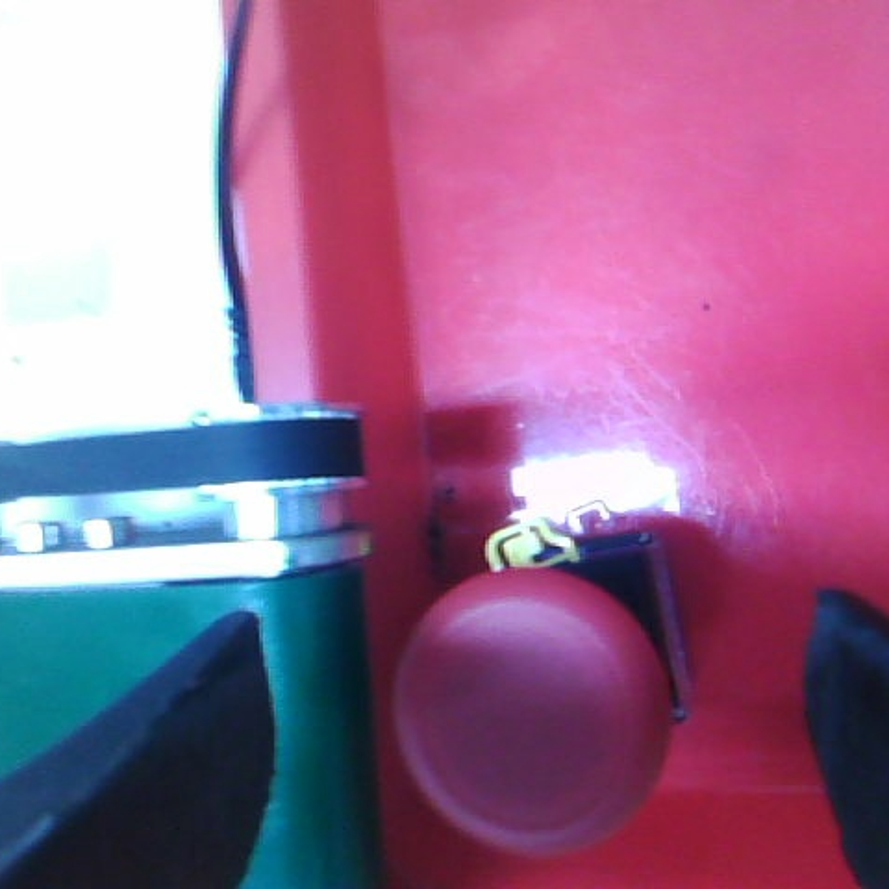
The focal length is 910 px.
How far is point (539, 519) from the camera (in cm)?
19.9
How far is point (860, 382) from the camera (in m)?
0.186
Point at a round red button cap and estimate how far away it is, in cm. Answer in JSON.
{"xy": [532, 708], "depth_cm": 12.2}
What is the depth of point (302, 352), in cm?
18.2
